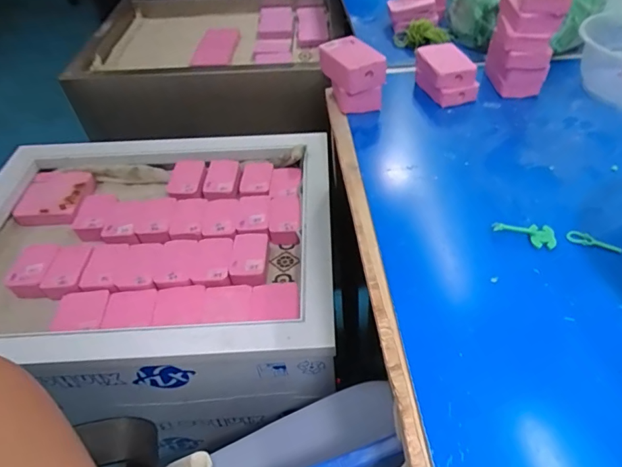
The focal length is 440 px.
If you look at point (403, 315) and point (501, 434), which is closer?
point (501, 434)

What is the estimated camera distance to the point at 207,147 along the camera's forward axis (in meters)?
0.733

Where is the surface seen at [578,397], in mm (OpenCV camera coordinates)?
(160, 98, 245)

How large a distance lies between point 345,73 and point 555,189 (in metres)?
0.231

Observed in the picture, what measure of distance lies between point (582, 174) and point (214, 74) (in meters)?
0.611

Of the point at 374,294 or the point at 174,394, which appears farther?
the point at 174,394

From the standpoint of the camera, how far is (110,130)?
3.099ft

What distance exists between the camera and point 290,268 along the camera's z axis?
1.944ft

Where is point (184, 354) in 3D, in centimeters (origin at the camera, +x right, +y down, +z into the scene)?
(-13.2, 12.8, 46.5)

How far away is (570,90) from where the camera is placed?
500mm

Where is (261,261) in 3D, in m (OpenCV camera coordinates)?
(-0.062, 0.037, 0.570)

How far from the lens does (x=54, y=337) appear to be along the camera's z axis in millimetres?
492

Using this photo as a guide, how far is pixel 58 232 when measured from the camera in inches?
26.49

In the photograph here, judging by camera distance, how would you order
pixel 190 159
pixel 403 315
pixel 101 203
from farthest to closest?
pixel 190 159 > pixel 101 203 > pixel 403 315

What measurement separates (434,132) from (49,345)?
0.465 meters

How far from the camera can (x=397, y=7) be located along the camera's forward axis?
2.070 feet

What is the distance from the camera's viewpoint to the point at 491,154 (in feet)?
1.371

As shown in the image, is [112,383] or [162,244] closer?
[112,383]

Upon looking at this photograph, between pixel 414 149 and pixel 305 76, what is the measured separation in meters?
0.460

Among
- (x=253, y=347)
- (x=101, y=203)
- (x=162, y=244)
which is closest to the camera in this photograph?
(x=253, y=347)

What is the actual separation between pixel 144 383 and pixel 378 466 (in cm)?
31.6

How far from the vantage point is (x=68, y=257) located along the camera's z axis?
58.6 centimetres

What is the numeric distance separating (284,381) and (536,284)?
0.316 metres
